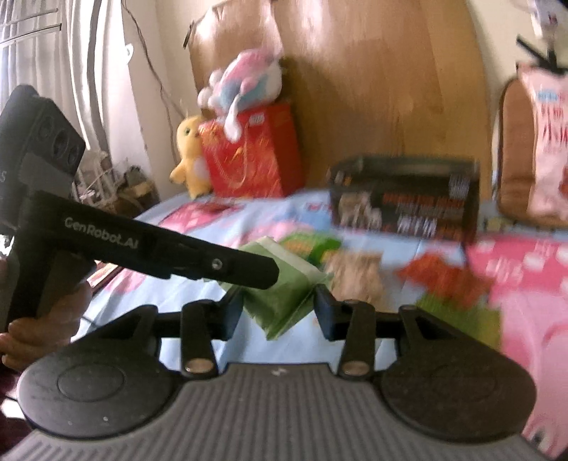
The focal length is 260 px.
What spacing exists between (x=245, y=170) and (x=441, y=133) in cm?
41.3

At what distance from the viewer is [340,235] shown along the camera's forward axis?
0.343 metres

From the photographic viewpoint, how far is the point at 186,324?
0.078m

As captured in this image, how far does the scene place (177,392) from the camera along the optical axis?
0.046 metres

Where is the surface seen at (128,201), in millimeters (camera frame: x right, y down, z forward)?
(-488, -88, 767)

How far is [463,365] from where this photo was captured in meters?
0.047

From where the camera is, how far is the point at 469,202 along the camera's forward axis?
23.2 cm

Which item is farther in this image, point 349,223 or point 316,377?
point 349,223

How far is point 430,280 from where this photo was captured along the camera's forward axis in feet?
0.684

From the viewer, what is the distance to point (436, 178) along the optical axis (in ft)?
0.821

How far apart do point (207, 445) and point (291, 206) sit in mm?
464

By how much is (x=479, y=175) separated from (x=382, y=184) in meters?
0.120

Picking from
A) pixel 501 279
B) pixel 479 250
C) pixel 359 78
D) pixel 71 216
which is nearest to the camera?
pixel 71 216

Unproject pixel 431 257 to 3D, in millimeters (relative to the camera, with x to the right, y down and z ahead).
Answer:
(162, 30, 244)

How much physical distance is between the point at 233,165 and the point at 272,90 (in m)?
0.188

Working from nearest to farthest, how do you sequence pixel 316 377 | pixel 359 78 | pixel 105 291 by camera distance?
pixel 316 377, pixel 105 291, pixel 359 78

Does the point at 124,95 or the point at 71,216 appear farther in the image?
the point at 124,95

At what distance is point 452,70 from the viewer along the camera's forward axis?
1.047 ft

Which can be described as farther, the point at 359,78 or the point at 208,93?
the point at 208,93

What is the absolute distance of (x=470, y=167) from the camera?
0.997 ft

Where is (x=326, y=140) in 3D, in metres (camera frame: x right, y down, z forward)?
(0.106, -0.192, 0.550)

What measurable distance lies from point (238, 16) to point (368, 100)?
1.329 feet

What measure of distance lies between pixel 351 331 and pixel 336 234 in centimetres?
28.1
